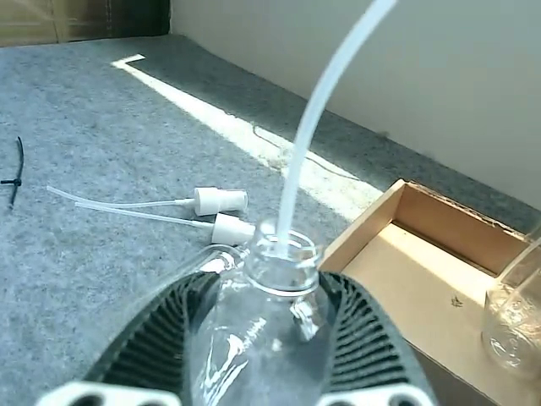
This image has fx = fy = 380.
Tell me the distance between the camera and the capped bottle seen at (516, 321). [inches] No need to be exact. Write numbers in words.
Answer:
eleven inches
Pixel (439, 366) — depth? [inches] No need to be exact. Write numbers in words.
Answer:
seven inches
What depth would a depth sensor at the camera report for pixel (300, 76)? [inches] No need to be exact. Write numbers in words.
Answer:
twenty-two inches
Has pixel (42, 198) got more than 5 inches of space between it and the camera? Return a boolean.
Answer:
true
